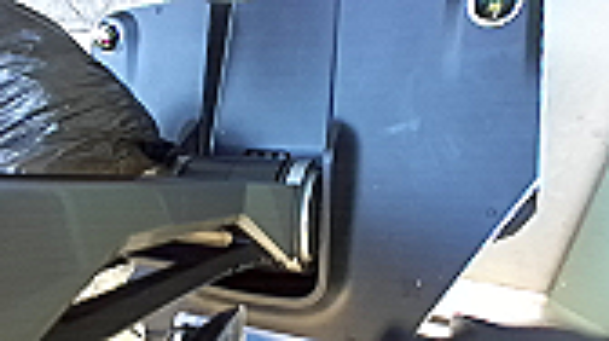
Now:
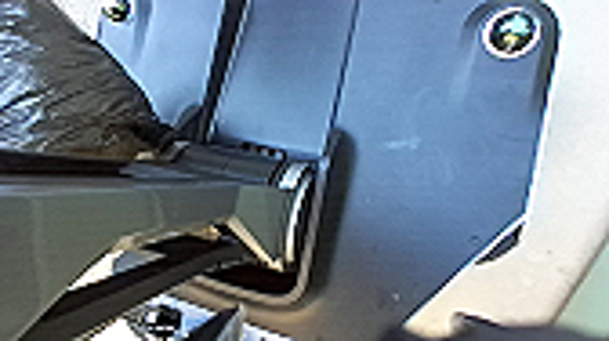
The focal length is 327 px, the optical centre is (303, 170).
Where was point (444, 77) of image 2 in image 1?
[433, 55]
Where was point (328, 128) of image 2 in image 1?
[326, 122]
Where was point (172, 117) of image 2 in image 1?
[173, 134]
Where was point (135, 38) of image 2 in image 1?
[128, 63]
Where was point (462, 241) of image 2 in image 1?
[479, 215]
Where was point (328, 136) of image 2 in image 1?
[327, 129]
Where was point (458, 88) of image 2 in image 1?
[450, 64]
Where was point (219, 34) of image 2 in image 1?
[208, 46]
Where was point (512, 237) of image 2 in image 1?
[530, 204]
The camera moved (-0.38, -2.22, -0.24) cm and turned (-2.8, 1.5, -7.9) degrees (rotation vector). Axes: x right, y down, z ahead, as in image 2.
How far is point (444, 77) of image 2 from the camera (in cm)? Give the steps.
In image 1: (433, 55)
Lens distortion: small
Without the rotation = (433, 55) rotated by (2.8, -1.5, 7.9) degrees = (441, 57)
Parallax in y = 57 - 77 = -20 px
Pixels from centre = 57 - 170 = -113 px
Depth = (focal length * move down - pixels from centre * move ahead) / parallax = (327 * (-2.22) - (-113) * (-0.24)) / (-20) = (-725.94 - 27.12) / (-20) = -753.06 / (-20) = 37.7 cm
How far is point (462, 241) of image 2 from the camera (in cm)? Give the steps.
In image 1: (479, 215)
Lens distortion: small
Without the rotation = (479, 215) rotated by (2.8, -1.5, 7.9) degrees = (460, 221)
Parallax in y = 221 - 241 = -20 px
Pixels from centre = 221 - 170 = 51 px
Depth = (focal length * move down - pixels from centre * move ahead) / parallax = (327 * (-2.22) - 51 * (-0.24)) / (-20) = (-725.94 - (-12.24)) / (-20) = -713.7 / (-20) = 35.7 cm
